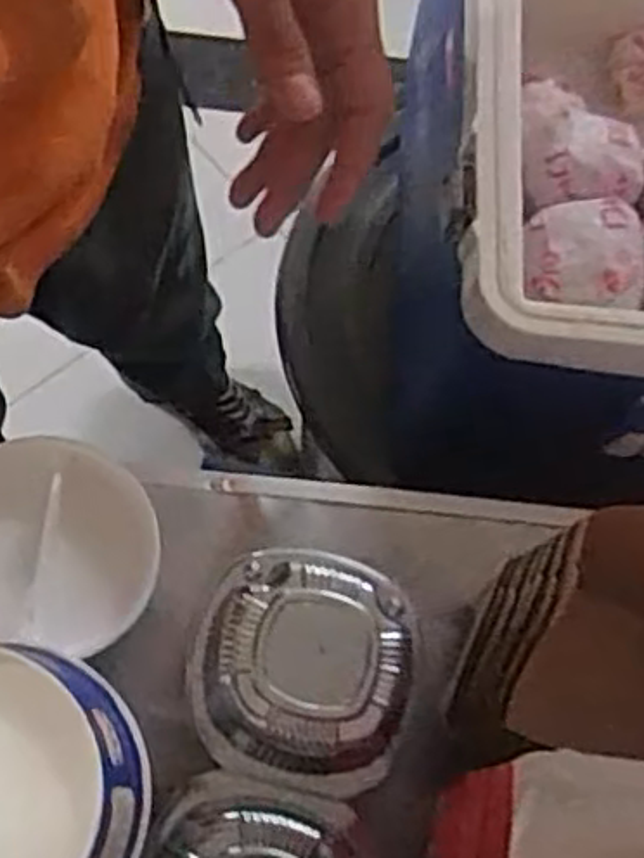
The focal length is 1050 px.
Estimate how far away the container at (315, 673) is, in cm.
57.2
